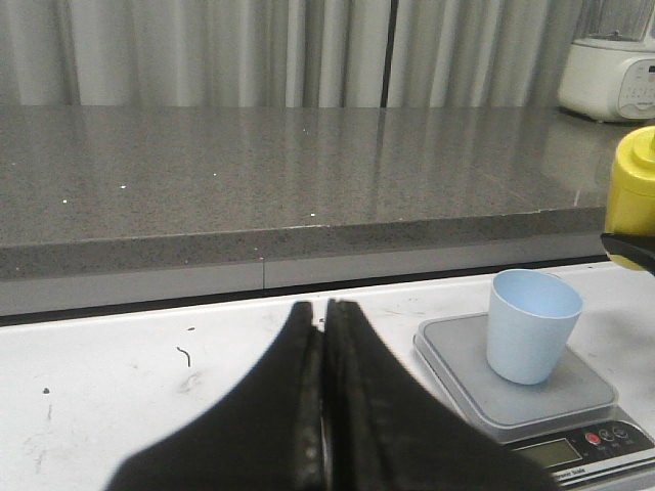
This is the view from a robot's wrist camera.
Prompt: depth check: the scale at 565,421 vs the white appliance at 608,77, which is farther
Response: The white appliance

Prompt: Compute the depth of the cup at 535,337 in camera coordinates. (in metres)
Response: Roughly 0.421 metres

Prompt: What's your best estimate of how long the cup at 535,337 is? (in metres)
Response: Roughly 0.101 metres

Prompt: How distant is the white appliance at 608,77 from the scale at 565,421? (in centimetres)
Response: Roughly 97.7 centimetres

